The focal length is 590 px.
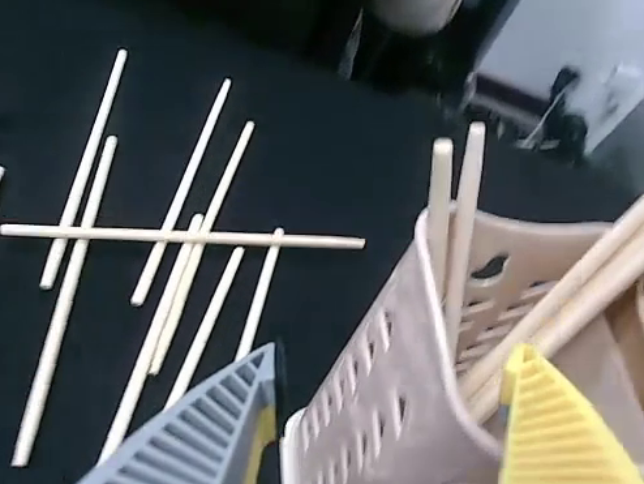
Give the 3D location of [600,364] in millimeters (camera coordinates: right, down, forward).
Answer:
(94, 42, 202)

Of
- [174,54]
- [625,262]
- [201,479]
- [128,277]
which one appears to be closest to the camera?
[201,479]

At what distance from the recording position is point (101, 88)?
38.2 cm

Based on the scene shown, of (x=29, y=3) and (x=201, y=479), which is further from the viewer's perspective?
(x=29, y=3)

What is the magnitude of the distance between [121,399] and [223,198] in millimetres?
136

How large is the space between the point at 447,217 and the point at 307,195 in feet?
0.701

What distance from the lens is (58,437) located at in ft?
0.821

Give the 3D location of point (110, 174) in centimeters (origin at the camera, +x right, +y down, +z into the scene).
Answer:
(-12.2, -3.9, 34.3)

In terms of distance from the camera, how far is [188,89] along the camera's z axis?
0.405m

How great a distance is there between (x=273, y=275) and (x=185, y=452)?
0.238m

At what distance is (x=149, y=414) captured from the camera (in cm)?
26.7

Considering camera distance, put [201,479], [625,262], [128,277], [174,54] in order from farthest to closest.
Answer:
1. [174,54]
2. [128,277]
3. [625,262]
4. [201,479]

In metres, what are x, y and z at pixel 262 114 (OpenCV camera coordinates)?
(-0.041, -0.088, 0.411)

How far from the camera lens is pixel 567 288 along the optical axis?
192mm

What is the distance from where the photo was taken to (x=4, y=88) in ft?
1.179

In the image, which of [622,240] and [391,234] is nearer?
[622,240]

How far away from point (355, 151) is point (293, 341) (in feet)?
0.529

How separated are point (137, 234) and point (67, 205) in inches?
1.60

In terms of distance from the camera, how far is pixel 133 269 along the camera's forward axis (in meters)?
0.309

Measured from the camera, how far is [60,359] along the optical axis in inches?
10.68

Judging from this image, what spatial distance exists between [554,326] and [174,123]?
276 mm

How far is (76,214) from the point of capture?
12.67 inches

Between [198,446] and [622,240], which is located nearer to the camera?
[198,446]
